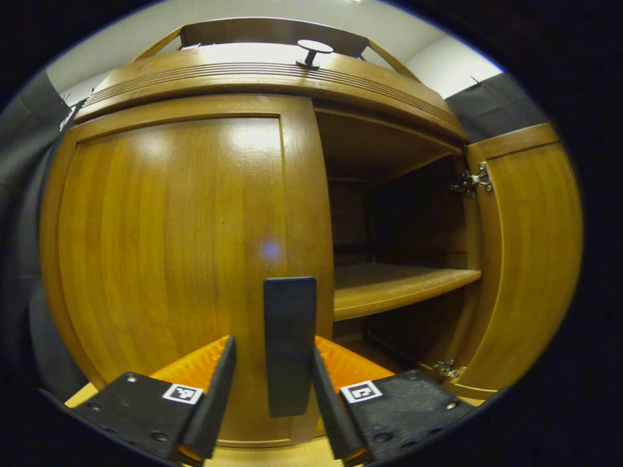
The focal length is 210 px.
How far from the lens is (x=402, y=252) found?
43.2cm

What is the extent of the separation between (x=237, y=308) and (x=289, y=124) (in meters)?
0.169

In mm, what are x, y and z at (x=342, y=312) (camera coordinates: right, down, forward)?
(30, 77, 169)

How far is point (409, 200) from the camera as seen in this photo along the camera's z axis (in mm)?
399

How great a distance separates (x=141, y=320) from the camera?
0.104 m

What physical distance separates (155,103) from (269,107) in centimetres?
10.9

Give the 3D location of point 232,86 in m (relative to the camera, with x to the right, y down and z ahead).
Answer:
(-0.062, -0.152, 0.132)

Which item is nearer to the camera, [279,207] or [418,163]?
[279,207]

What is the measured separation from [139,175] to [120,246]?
0.209 ft

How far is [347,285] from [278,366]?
17.4cm

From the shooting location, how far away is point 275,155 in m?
0.147

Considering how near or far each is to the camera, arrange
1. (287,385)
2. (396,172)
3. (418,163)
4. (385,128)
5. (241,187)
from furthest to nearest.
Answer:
(396,172) → (418,163) → (385,128) → (241,187) → (287,385)

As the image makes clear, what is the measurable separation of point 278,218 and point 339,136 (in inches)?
6.92

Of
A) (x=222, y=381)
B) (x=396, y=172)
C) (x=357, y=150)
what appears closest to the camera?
(x=222, y=381)

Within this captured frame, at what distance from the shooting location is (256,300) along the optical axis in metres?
0.136

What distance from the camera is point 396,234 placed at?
0.451 metres

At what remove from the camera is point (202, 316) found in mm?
122

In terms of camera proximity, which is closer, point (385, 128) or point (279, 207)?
point (279, 207)

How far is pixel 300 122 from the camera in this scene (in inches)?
6.11

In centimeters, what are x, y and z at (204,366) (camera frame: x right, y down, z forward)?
(-5.1, 8.0, 7.7)

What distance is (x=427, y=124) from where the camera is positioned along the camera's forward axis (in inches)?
8.13

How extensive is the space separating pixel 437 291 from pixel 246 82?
1.029 feet

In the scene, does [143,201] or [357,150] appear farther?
[357,150]
